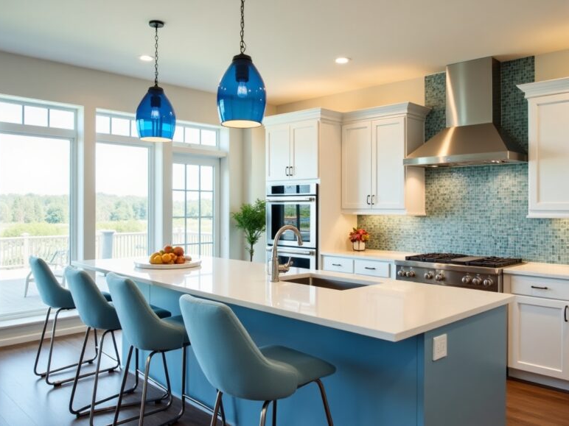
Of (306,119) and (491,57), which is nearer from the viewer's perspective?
(491,57)

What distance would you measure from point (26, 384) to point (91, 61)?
2.98 meters

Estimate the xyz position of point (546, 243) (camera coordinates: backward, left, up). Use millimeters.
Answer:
(-4239, -2265, -268)

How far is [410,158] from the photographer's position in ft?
15.5

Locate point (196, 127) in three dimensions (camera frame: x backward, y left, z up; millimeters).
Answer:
(-6187, 1108, 1076)

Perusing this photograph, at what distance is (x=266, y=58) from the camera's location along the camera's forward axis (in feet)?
15.2

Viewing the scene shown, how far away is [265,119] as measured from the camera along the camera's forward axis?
5.77 metres

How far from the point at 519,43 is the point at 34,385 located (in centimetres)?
459

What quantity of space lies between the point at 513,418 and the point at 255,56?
11.7 ft

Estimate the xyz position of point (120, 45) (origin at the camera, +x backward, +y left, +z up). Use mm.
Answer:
(-4270, 1424, 1459)

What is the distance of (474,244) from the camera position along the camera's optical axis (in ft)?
15.5

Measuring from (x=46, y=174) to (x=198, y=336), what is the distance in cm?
380

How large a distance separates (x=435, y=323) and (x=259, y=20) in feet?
8.84

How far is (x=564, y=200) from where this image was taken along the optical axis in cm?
381

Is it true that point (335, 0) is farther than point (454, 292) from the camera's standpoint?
Yes

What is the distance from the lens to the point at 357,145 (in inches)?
206

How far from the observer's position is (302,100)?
6339 millimetres

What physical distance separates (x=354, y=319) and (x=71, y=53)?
394 cm

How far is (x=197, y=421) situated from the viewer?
3.00 meters

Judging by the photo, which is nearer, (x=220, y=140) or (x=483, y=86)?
(x=483, y=86)

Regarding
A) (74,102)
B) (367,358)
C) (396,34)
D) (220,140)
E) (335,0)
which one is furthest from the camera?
(220,140)

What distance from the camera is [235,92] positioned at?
8.45 ft

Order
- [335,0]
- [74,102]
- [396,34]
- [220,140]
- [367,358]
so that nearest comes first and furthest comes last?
[367,358] < [335,0] < [396,34] < [74,102] < [220,140]
